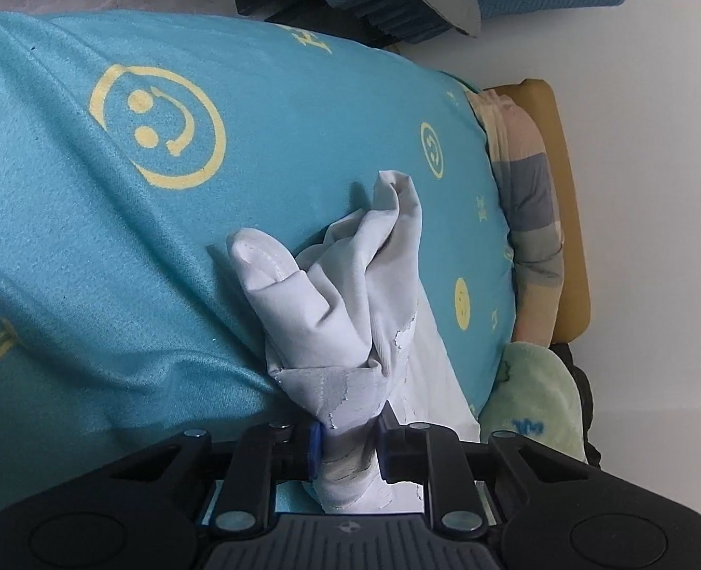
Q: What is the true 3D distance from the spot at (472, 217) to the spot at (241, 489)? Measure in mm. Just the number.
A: 573
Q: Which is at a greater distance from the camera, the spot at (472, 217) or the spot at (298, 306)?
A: spot at (472, 217)
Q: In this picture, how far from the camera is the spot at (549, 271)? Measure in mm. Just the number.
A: 817
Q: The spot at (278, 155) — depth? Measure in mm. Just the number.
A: 231
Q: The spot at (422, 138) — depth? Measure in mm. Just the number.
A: 439
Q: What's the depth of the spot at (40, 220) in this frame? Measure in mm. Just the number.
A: 110
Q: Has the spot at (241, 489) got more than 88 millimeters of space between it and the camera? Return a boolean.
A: False
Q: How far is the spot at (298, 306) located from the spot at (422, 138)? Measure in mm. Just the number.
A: 372
